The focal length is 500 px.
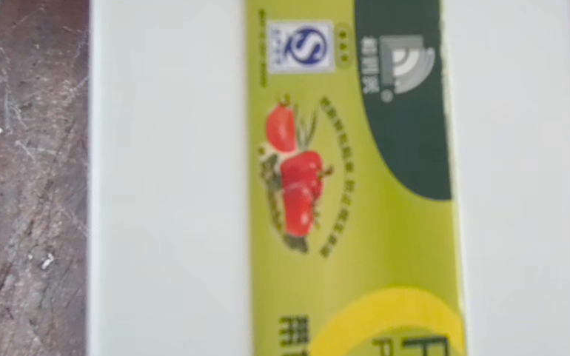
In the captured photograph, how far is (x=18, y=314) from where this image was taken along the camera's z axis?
183 millimetres

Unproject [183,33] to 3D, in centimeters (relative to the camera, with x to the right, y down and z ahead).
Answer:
(-1.5, -2.1, 8.3)

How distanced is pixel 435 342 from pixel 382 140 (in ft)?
0.098

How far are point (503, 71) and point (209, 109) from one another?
4.7 cm

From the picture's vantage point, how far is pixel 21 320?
0.182m

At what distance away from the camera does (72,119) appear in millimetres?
188

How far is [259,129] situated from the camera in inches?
3.13

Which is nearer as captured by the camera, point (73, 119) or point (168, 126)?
point (168, 126)

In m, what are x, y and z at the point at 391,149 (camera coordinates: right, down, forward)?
(0.017, -0.004, 0.076)

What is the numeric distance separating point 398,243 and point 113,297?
0.042m

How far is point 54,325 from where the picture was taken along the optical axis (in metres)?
0.181

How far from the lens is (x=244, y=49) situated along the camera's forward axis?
81 millimetres

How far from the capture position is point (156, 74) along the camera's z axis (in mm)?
83

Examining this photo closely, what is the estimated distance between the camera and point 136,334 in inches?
3.10

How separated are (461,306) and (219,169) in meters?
0.042

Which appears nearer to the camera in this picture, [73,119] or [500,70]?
[500,70]

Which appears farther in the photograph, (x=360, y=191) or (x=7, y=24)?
(x=7, y=24)

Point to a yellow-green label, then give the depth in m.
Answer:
(356, 260), 0.075 m
